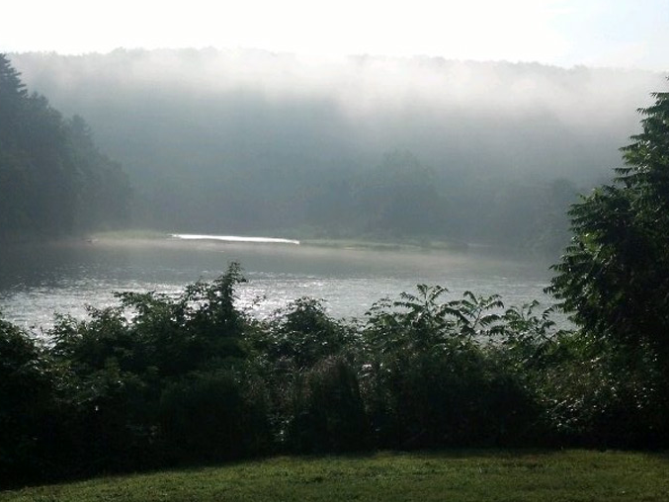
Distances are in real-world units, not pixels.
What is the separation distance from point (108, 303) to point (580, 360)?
76.1 feet

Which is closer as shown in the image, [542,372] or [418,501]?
[418,501]

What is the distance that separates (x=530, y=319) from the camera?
18.1 meters

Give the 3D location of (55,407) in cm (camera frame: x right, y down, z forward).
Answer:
(-376, 211, 1282)

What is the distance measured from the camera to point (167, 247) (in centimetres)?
7358

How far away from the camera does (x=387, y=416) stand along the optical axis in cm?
1387

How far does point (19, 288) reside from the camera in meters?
39.0

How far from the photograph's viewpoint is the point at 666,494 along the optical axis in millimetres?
9017

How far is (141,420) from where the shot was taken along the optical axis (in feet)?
44.1

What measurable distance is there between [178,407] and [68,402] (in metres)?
1.51

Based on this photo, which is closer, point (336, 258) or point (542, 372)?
point (542, 372)

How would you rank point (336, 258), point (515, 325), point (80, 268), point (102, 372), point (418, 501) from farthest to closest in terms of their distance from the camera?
1. point (336, 258)
2. point (80, 268)
3. point (515, 325)
4. point (102, 372)
5. point (418, 501)

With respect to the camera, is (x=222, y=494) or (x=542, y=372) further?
(x=542, y=372)

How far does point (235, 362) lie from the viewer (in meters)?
15.5

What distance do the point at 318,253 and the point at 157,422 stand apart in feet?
198

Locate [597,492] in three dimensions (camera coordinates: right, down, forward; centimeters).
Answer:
(258, 237, 922)

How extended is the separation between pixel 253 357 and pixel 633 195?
7.01 m

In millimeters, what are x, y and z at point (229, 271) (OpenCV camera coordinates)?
(-2060, 400, 18681)

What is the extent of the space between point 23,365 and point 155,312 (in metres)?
4.05

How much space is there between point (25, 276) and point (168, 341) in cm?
2955

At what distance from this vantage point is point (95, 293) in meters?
38.0

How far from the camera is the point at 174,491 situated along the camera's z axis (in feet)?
32.8

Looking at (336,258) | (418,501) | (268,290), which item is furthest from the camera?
(336,258)
